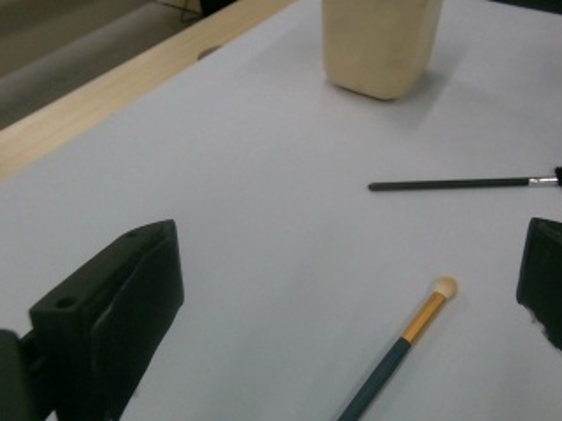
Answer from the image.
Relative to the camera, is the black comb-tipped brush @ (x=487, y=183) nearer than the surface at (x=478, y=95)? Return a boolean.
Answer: true
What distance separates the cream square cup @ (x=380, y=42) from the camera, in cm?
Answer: 28.8
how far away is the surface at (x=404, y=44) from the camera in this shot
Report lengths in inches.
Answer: 11.3
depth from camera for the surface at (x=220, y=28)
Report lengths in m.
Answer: 0.485
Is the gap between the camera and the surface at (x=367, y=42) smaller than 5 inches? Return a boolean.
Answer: false
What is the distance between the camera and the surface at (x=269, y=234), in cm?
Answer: 25.2
